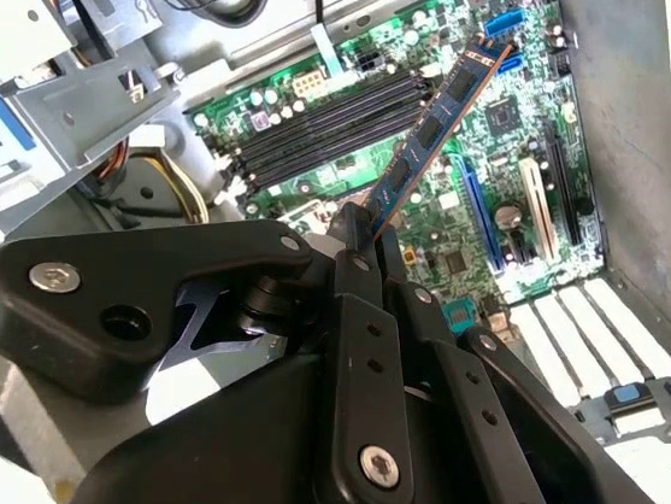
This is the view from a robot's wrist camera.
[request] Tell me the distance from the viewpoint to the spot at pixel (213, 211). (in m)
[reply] approx. 0.372 m
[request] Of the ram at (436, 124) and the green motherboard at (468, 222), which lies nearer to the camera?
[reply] the ram
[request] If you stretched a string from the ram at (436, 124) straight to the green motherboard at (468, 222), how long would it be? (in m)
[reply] approx. 0.230 m
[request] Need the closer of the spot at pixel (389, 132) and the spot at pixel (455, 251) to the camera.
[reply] the spot at pixel (389, 132)
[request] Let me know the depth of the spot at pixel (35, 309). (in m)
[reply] approx. 0.063 m
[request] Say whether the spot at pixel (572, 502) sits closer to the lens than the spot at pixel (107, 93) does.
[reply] yes
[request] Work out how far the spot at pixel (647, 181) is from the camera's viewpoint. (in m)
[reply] approx. 0.270 m
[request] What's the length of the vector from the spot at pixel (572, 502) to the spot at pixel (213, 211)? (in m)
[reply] approx. 0.328 m
